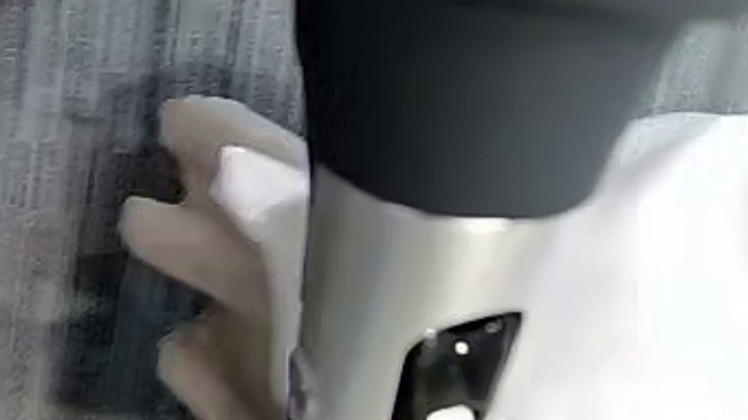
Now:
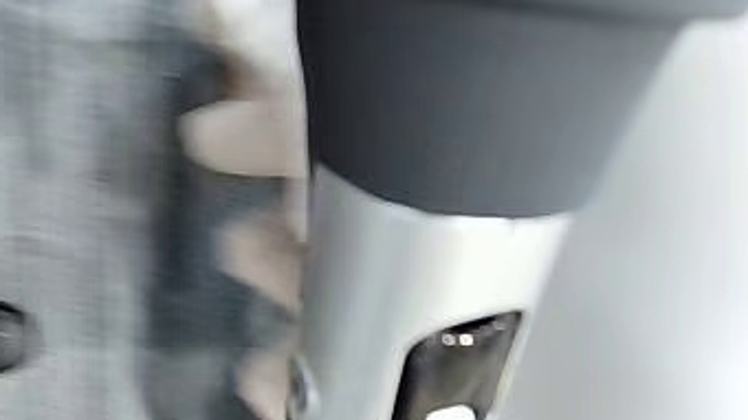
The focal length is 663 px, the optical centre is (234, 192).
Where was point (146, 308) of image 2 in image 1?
[71, 357]
